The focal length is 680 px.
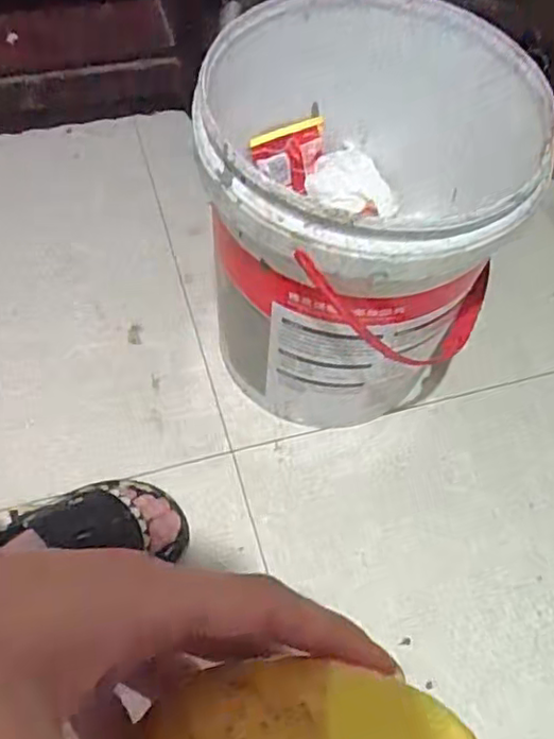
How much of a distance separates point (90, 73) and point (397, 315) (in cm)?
65.1

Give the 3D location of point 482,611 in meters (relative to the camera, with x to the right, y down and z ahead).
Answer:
(0.230, 0.271, 0.754)

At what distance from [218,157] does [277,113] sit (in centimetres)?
23.5

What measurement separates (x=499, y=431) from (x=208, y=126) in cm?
49.4

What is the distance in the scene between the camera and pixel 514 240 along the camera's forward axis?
3.151 ft

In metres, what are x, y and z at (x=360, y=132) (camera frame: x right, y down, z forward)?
(0.095, -0.270, 0.776)

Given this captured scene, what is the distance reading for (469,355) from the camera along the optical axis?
888mm

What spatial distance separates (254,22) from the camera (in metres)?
0.64

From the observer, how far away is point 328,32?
0.67 m

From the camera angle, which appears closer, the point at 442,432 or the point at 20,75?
the point at 442,432

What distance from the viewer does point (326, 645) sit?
0.20m

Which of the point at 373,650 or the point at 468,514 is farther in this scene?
the point at 468,514

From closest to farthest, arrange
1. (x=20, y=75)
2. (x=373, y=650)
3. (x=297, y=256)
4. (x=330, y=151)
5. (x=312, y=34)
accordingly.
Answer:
(x=373, y=650) < (x=297, y=256) < (x=312, y=34) < (x=330, y=151) < (x=20, y=75)

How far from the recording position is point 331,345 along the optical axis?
65.9 centimetres

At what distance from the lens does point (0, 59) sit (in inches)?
37.29

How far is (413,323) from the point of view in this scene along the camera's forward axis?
63.7cm

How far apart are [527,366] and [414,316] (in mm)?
355

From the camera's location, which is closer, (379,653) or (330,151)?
(379,653)

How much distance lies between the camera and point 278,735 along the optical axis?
17.2 cm

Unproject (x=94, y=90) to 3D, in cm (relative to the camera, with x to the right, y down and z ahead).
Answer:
(-27.3, -41.7, 102.2)

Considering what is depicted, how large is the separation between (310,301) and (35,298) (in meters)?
0.60

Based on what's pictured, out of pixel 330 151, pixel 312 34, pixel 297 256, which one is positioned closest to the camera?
pixel 297 256

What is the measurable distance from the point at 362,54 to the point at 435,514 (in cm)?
51.0
